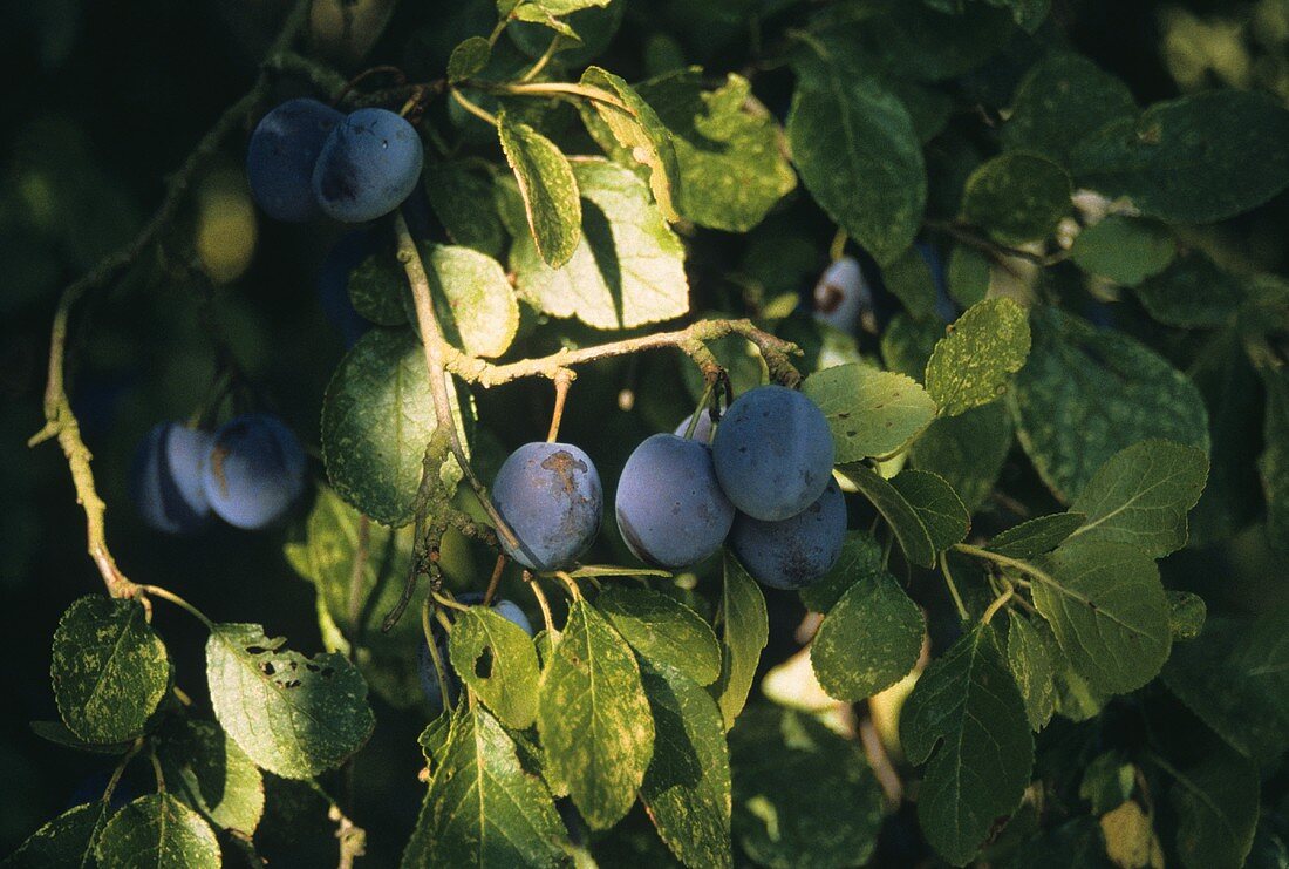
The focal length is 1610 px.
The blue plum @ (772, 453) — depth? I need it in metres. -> 0.378 m
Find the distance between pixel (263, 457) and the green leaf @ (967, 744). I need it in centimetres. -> 25.0 cm
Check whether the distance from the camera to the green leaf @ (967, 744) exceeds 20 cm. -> yes
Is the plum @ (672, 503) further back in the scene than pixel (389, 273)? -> no
